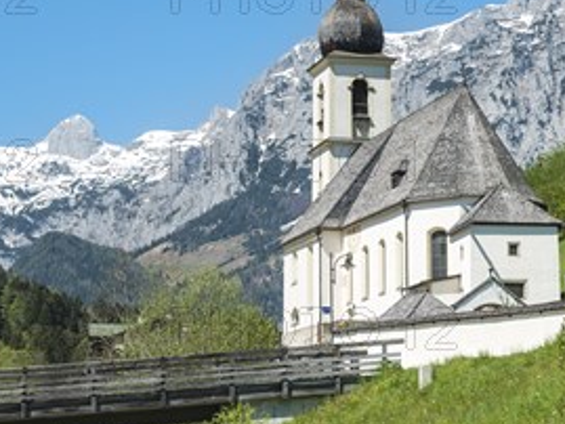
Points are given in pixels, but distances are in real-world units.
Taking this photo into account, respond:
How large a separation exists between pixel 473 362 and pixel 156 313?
28.7 meters

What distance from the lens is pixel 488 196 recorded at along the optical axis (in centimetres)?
5564

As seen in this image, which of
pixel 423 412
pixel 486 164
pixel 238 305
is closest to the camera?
pixel 423 412

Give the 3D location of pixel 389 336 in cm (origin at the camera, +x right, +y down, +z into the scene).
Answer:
(397, 464, 5031)

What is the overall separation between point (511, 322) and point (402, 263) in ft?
57.0

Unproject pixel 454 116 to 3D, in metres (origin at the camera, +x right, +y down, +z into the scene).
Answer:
(7.90, -4.38, 62.02)

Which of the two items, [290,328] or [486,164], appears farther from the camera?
[290,328]

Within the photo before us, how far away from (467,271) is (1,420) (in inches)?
821

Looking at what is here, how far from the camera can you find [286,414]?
153 feet

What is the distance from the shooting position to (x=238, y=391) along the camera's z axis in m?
45.4

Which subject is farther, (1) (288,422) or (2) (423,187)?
(2) (423,187)

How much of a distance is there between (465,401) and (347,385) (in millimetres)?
8887

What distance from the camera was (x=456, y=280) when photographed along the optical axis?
184 feet

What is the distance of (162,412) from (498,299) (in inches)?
614

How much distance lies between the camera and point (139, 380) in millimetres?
44478

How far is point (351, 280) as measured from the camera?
230ft

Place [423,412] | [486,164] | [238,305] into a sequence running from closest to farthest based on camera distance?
[423,412]
[486,164]
[238,305]

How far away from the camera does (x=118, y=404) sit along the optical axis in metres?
43.4

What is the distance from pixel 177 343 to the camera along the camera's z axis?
59668mm

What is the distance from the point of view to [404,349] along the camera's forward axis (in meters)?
48.4

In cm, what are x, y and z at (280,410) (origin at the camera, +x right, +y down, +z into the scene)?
(-6, 677, 4655)

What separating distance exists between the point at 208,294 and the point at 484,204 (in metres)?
28.5
